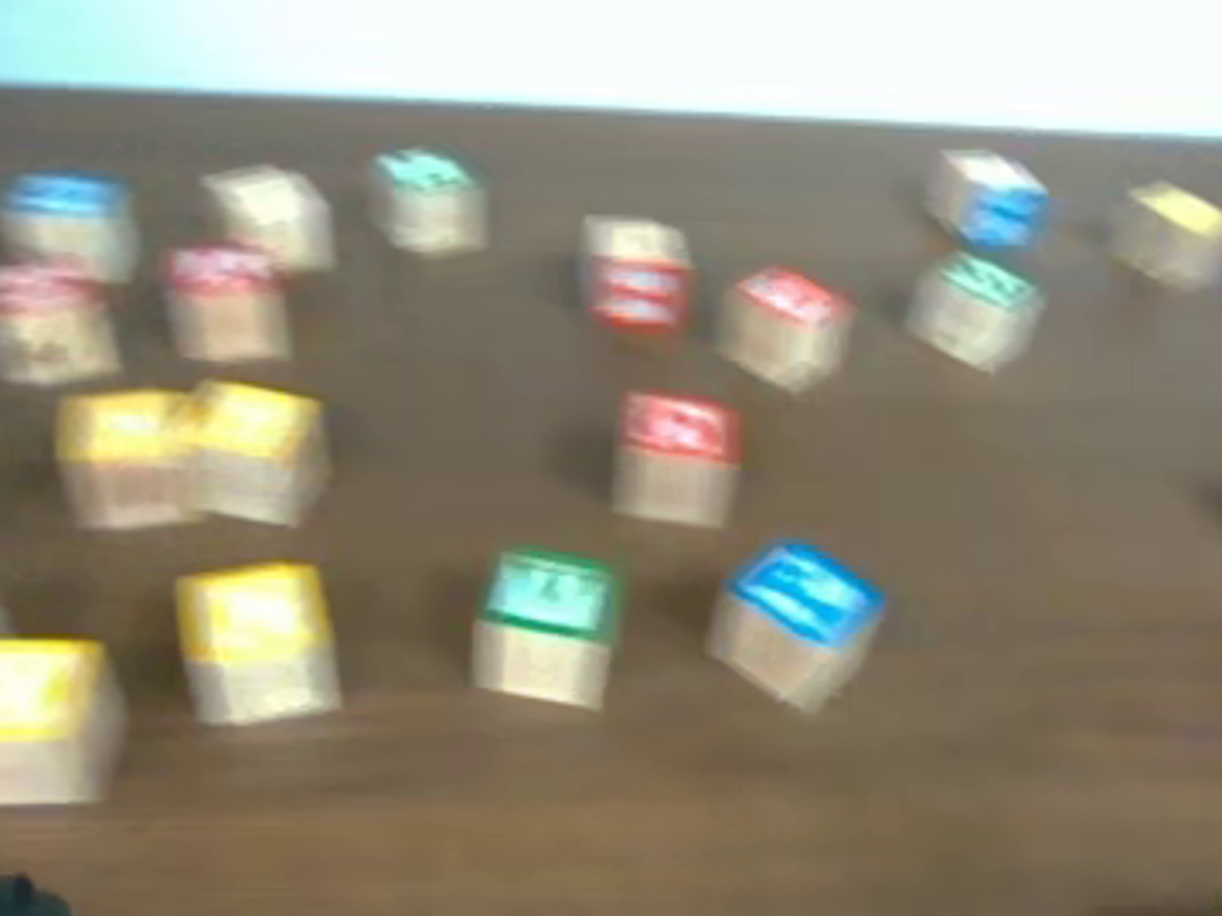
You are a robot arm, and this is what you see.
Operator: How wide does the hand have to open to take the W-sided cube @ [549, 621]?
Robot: 37 mm
